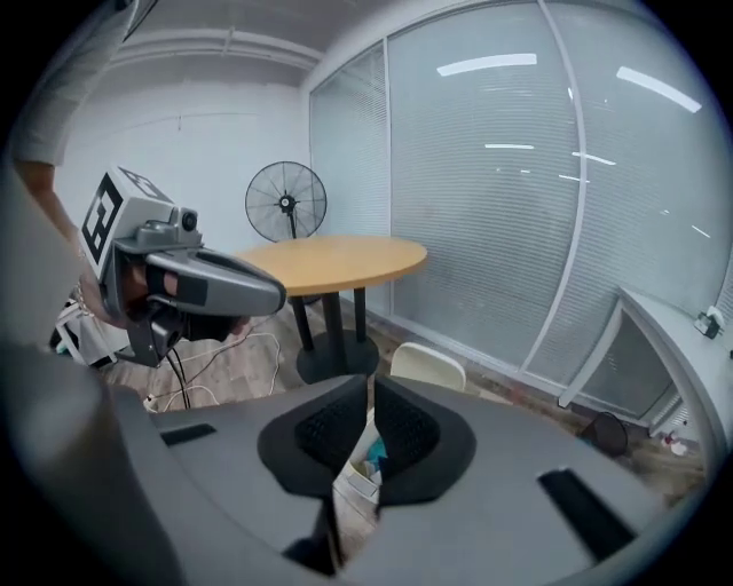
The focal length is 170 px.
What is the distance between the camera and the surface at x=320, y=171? 151 cm
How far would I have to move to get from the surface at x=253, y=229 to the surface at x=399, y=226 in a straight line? 149 cm
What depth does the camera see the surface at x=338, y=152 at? 128 cm
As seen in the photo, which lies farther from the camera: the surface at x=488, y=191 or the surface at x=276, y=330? the surface at x=276, y=330
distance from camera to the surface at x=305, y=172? 141 cm
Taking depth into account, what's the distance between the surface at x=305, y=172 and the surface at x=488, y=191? 154 cm
